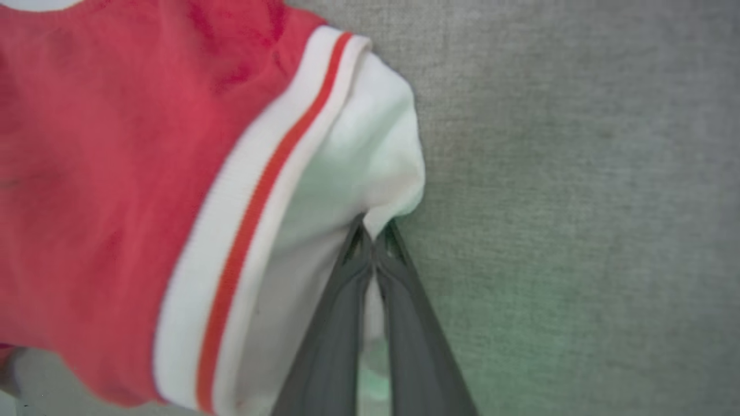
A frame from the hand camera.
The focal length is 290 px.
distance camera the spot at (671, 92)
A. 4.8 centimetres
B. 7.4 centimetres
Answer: B.
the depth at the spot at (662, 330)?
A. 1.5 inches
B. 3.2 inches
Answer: B.
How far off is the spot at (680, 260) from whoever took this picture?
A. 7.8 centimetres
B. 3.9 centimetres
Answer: A.
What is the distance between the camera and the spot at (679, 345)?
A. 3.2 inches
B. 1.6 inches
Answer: A.
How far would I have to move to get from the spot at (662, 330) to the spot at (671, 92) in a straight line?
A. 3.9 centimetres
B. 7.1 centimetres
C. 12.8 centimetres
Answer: B.
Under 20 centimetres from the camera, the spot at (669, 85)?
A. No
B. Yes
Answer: B.
